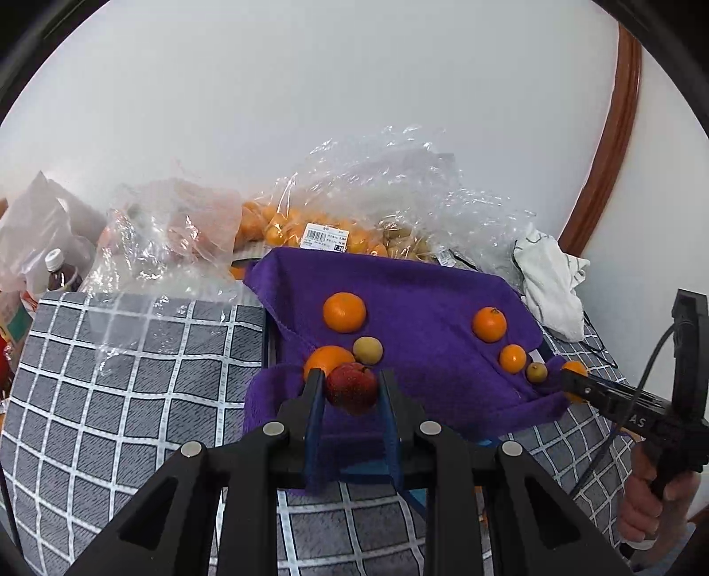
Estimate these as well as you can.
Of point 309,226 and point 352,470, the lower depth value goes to point 352,470.
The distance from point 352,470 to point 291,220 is 29.9 centimetres.
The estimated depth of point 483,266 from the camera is 42.8 centimetres.
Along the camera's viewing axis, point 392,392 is 9.7 centimetres out.
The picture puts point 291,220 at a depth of 34.2 centimetres.
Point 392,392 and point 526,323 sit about 30.6 centimetres from each other.
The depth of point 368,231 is 38.0 centimetres.
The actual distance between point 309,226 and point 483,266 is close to 29.9 centimetres.
